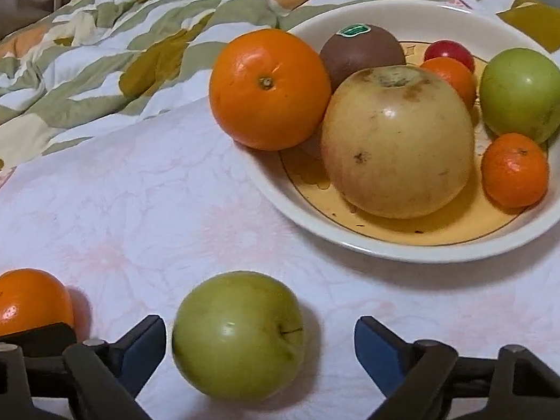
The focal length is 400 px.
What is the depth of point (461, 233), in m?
0.174
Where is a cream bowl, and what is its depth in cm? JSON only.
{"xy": [386, 248], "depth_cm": 15.1}
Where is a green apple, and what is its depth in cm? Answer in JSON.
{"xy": [239, 335], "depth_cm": 13.9}
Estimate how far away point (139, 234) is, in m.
0.233
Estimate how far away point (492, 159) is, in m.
0.163
